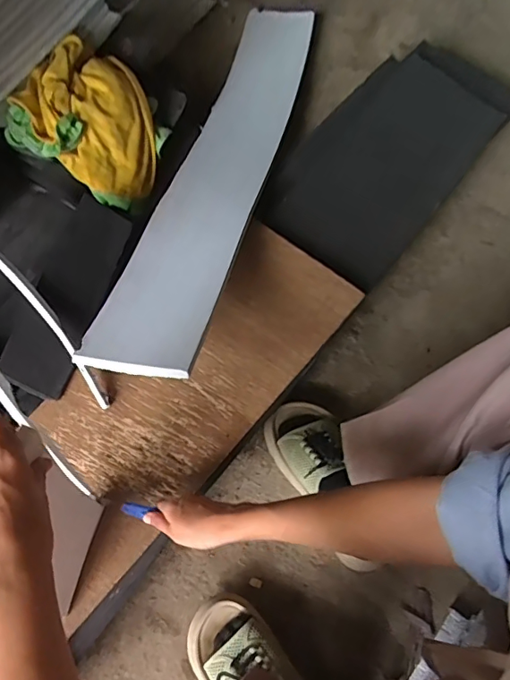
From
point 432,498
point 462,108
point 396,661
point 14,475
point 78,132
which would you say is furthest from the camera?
point 462,108

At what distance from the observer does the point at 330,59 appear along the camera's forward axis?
3.620 feet

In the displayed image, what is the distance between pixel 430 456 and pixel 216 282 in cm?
34.3

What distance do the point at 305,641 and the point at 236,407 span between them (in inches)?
12.29

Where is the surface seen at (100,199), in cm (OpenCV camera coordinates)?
(-23.1, -19.3, 80.1)

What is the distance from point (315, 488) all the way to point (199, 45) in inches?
33.43

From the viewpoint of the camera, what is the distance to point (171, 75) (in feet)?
3.028

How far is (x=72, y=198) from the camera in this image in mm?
851

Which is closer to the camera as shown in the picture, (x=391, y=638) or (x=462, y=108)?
(x=391, y=638)

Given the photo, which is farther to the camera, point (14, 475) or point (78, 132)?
point (78, 132)

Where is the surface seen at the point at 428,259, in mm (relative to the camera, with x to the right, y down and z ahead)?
(276, -113, 913)

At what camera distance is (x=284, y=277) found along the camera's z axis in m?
0.745

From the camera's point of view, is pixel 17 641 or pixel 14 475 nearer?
pixel 17 641

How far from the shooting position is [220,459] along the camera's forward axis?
619mm

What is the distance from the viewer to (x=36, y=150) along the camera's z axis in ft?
2.472

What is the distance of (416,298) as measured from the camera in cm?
87.1

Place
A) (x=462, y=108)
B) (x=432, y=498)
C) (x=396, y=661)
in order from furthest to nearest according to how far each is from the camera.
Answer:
(x=462, y=108), (x=396, y=661), (x=432, y=498)

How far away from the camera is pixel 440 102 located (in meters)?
1.017

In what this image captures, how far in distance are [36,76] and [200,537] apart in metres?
0.675

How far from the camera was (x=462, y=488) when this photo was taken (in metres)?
0.332

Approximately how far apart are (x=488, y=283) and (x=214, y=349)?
497mm

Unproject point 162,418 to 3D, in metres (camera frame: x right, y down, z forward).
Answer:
(-0.118, 0.103, 0.633)

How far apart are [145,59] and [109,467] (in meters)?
0.640
